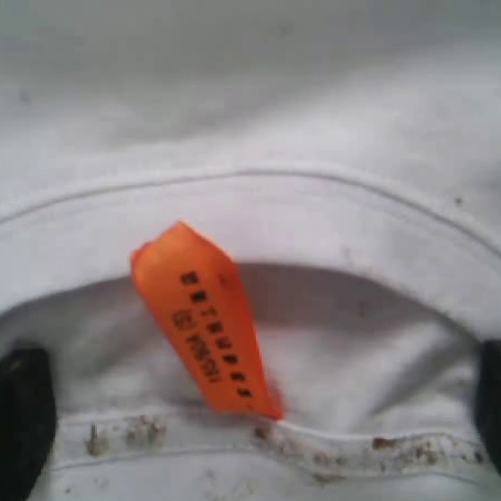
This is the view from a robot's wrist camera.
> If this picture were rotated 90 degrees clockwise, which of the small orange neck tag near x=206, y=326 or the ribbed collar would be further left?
the small orange neck tag
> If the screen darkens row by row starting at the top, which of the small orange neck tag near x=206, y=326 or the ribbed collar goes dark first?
the ribbed collar
